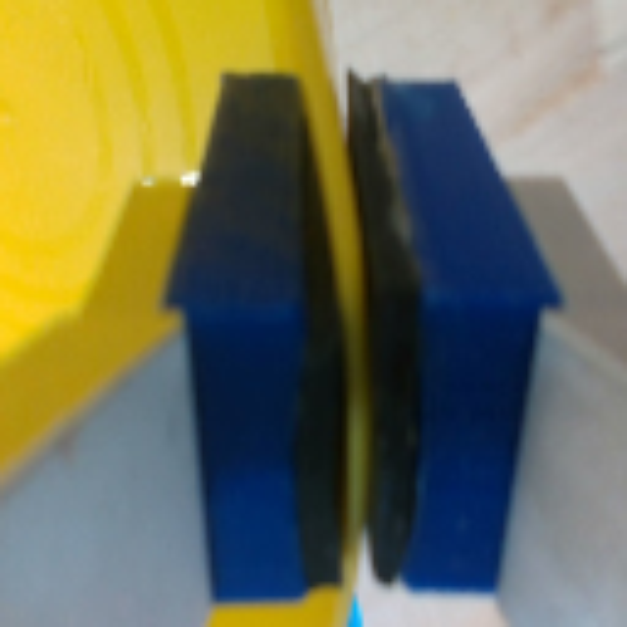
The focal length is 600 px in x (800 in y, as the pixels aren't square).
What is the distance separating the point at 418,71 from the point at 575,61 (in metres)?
0.06

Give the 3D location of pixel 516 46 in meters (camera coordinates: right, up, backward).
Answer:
(0.077, 0.076, -0.234)

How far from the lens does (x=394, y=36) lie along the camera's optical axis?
223 millimetres

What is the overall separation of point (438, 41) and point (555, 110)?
55mm

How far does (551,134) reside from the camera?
24.7 centimetres

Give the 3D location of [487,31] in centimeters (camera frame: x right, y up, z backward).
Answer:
(6.5, 7.9, -23.0)

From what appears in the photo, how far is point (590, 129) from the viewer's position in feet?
0.82

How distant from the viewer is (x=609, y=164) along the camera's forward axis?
0.26 m

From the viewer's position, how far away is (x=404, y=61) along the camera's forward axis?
0.745 ft

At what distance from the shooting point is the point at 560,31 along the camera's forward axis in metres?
0.23

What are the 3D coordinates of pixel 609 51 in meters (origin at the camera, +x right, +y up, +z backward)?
(0.117, 0.077, -0.241)

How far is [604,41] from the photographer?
239mm

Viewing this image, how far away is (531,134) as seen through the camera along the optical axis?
0.25 meters

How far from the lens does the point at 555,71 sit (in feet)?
0.79
